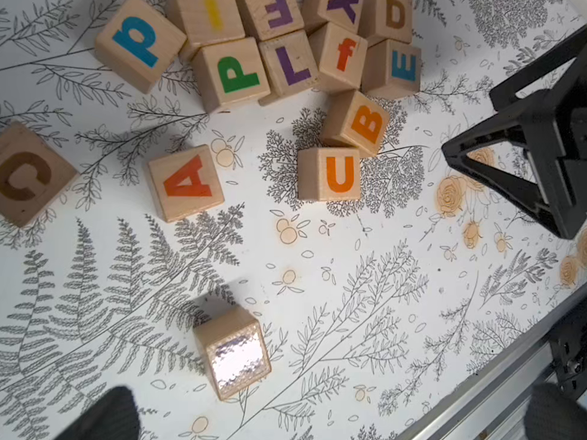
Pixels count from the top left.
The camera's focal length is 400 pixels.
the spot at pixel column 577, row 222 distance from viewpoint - 18 centimeters
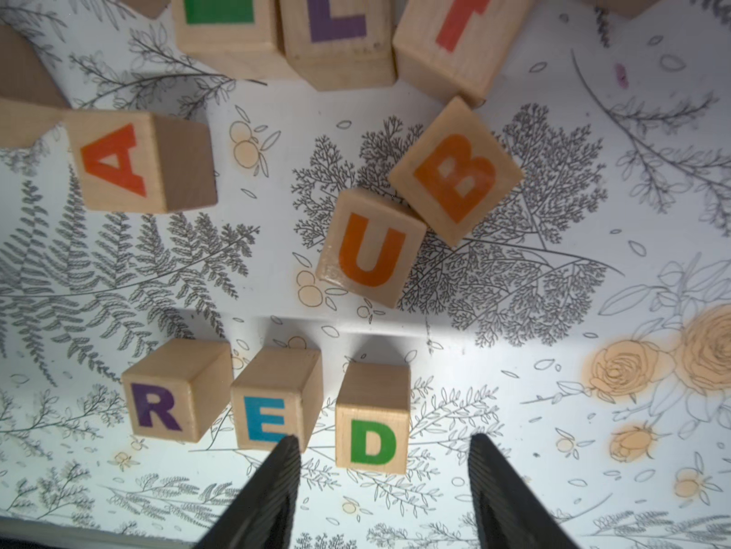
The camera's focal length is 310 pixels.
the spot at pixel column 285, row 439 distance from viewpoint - 9 centimeters
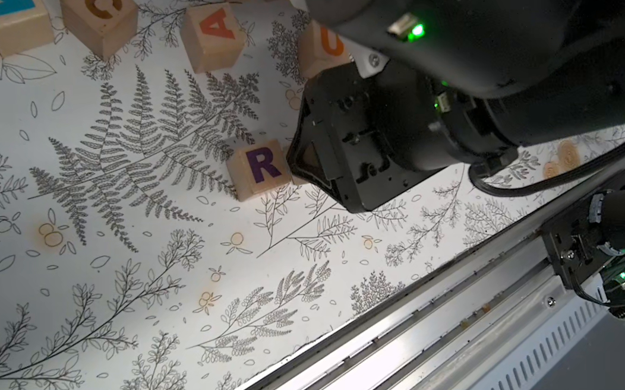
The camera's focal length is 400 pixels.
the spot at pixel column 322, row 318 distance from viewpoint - 29 centimeters
